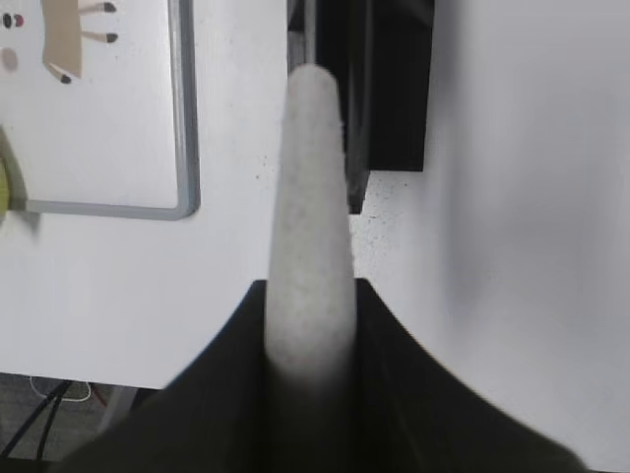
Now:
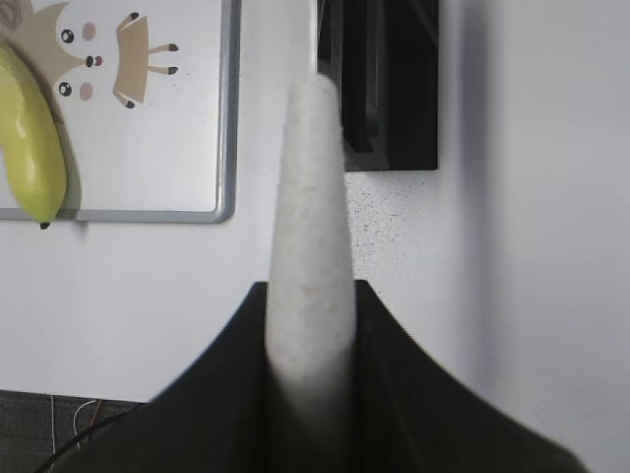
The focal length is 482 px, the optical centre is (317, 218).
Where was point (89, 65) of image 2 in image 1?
[7, 26]
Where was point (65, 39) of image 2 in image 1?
out of view
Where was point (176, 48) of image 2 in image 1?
[114, 9]
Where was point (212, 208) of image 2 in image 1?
[174, 204]
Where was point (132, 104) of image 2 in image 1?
[68, 79]
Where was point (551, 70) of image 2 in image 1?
[562, 61]
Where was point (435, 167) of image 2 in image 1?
[421, 168]
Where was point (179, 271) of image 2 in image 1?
[144, 265]
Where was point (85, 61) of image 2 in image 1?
[2, 20]
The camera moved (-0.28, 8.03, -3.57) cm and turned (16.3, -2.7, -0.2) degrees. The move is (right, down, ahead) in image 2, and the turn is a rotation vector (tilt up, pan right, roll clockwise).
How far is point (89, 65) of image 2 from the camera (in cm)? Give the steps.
In image 1: (7, 26)
Lens distortion: small
With the camera's turn undone = (7, 26) rotated by (-16.3, 2.7, 0.2) degrees = (58, 174)
Parallax in y = 174 - 65 = 109 px
Pixels from centre = 174 - 218 = -44 px
Depth = (focal length · move down - pixels from centre · move ahead) / parallax = (482 · 8.03 - (-44) · (-3.57)) / 109 = (3870.46 - 157.08) / 109 = 3713.38 / 109 = 34.1 cm
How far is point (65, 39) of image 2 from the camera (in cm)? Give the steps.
In image 1: out of view, so can't triangulate
Depth by eye ≈ 34.6 cm
